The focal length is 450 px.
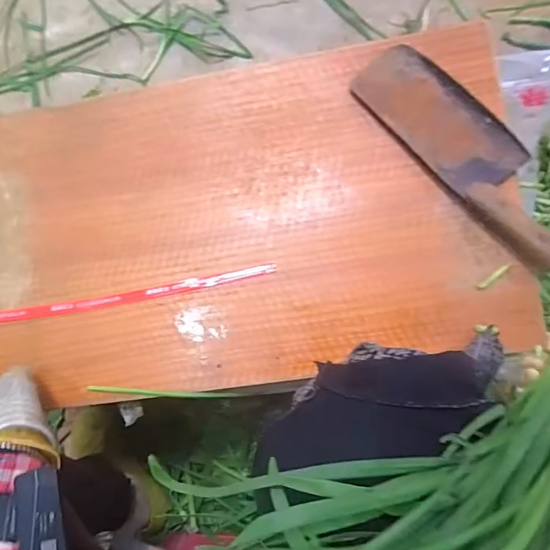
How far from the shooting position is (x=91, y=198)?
516 millimetres

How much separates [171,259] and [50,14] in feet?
2.316

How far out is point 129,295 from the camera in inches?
19.47

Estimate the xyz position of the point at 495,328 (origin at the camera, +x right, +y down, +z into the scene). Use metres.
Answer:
(0.218, 0.058, 0.467)

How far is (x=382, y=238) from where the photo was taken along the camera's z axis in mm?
505

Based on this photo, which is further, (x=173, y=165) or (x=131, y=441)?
(x=131, y=441)

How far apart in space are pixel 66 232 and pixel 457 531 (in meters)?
0.475

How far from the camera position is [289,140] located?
527mm

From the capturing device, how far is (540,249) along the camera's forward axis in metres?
0.467

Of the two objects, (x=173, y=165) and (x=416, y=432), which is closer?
(x=416, y=432)

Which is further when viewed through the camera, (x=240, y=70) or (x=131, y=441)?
(x=131, y=441)

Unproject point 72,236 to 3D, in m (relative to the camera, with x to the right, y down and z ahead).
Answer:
(-0.233, -0.041, 0.509)

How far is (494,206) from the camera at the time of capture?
48.7cm

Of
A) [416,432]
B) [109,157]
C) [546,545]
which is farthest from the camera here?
[109,157]

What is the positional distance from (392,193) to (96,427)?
0.587m

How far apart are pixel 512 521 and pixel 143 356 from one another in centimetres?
36.5

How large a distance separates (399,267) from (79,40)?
2.573ft

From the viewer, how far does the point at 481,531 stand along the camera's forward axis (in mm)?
274

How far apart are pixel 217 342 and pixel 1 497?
0.247 metres

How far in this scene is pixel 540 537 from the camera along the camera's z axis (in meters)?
0.284

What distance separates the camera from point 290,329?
0.482 meters

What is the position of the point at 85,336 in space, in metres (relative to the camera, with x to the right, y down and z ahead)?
(-0.211, 0.070, 0.480)

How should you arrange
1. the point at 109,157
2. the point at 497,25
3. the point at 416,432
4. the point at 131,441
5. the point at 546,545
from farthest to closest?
the point at 497,25, the point at 131,441, the point at 109,157, the point at 416,432, the point at 546,545
